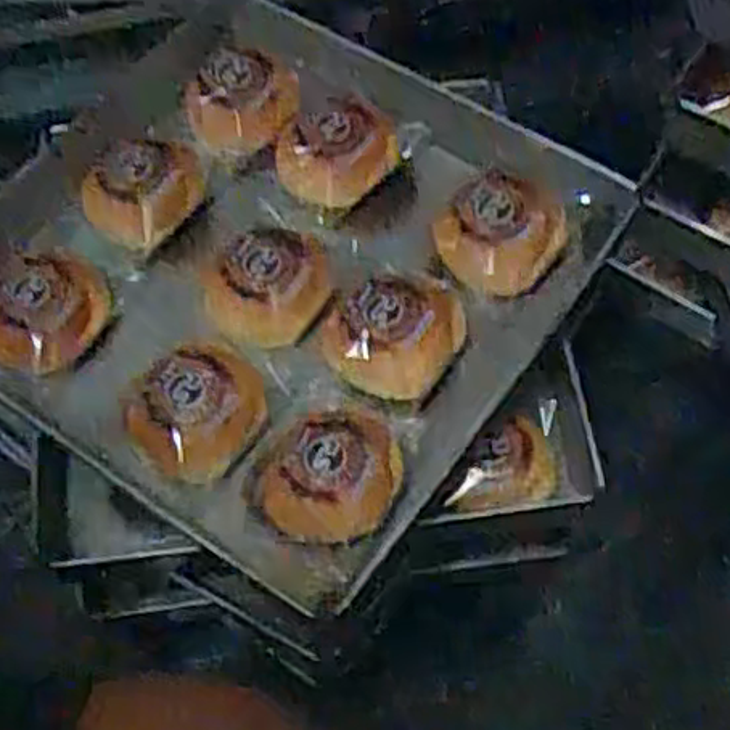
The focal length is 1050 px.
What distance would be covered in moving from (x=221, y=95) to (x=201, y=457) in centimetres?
33.1

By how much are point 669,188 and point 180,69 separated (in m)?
0.493

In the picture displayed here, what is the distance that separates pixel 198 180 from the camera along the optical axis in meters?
0.863

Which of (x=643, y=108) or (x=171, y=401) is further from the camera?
(x=643, y=108)

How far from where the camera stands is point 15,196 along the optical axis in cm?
91.3

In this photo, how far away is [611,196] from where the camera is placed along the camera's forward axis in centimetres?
81.4

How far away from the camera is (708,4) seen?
797 millimetres

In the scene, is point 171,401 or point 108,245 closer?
point 171,401

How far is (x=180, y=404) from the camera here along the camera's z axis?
74.6 cm

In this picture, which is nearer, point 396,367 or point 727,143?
point 396,367

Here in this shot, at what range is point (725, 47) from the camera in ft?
2.680

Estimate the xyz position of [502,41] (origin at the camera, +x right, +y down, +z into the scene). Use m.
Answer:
(0.119, -0.280, 0.922)

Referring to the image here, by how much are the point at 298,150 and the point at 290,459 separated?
29.2 cm

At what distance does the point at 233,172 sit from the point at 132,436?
258 mm

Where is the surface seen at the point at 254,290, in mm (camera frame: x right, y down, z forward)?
(-86, -58, 816)

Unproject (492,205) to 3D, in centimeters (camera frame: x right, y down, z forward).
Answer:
(9.8, -12.3, 81.8)

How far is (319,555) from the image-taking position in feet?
2.335

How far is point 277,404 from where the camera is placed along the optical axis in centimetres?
76.3

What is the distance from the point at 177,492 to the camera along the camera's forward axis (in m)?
0.763

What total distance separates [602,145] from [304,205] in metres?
0.276

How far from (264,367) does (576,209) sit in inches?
10.67
